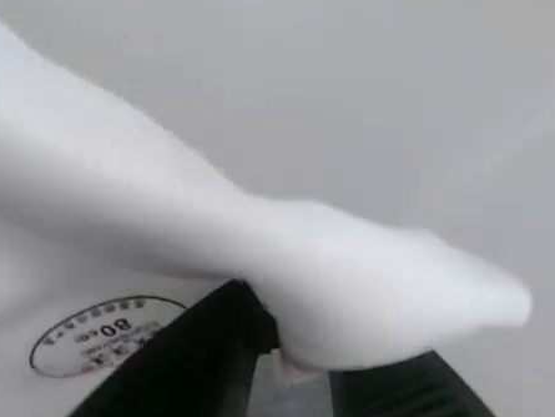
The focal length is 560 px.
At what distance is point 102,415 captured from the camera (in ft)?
0.285

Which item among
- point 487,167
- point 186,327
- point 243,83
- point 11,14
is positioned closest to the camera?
point 186,327

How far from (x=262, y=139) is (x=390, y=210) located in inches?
8.36

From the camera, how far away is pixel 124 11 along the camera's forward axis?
20.11 inches

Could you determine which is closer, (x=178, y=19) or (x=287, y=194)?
(x=178, y=19)

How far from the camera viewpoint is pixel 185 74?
56.1cm

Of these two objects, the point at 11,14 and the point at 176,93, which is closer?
the point at 11,14

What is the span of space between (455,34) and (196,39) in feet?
0.834

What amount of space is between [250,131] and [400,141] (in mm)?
176

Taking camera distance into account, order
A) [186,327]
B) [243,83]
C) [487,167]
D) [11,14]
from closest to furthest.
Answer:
[186,327] → [11,14] → [243,83] → [487,167]

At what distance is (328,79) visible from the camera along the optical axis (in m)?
0.575

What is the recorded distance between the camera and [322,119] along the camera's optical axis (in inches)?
24.11

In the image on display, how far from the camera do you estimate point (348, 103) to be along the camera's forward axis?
598 mm

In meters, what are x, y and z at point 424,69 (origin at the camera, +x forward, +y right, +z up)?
(0.572, 0.153, 0.145)

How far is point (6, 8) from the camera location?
501 mm

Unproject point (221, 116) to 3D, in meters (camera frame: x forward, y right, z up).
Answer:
(0.600, -0.059, 0.097)

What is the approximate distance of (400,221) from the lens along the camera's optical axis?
741 millimetres

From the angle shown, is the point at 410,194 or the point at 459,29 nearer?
the point at 459,29

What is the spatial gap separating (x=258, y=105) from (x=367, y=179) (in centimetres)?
17.5

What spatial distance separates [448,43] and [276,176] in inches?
9.74

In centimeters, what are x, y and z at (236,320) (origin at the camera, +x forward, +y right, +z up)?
(11.2, -0.8, -2.2)

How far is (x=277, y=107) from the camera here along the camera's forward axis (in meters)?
0.597

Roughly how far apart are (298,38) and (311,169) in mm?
175
